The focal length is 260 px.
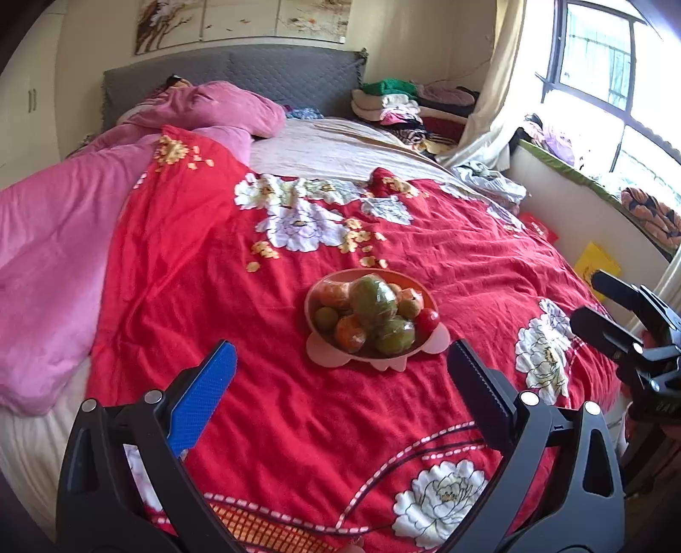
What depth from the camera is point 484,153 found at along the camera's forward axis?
1474mm

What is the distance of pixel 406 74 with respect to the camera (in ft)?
6.18

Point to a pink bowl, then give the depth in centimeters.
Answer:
(324,353), 24.7 centimeters

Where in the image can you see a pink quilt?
(51, 264)

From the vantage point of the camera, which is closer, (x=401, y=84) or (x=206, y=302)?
(x=206, y=302)

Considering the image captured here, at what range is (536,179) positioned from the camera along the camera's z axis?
4.648 ft

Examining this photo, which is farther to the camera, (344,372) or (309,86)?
(309,86)

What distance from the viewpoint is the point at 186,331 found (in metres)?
0.25

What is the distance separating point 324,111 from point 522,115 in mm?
1554

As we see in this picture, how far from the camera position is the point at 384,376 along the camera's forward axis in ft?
0.80

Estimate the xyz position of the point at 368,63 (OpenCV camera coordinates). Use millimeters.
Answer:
(250, -1829, 1746)

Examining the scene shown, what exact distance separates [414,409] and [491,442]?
0.578 ft

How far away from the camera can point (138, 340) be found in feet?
0.73

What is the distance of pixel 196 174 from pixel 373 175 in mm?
416

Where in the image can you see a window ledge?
[588, 175]

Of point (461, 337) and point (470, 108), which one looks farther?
point (470, 108)

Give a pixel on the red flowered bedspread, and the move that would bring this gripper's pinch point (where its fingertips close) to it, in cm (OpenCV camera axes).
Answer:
(277, 417), offset (-5.4, 9.0, 6.6)

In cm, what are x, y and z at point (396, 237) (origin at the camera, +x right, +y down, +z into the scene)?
(9.1, -5.7, 41.7)

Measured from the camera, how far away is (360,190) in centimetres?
59.6

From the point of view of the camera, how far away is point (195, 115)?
62.0 cm

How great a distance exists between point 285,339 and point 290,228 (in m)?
0.21
